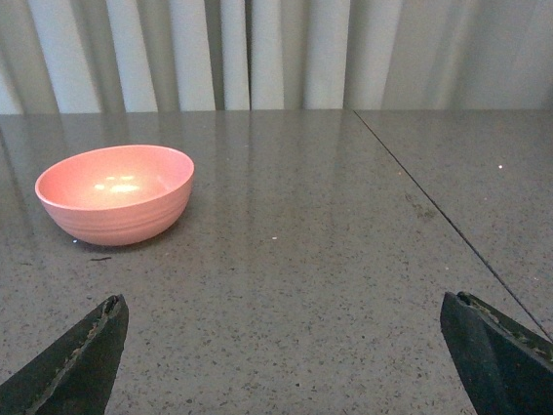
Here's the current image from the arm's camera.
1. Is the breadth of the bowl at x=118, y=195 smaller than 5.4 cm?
No
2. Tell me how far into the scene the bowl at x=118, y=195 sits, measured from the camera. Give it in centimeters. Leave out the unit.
40.2
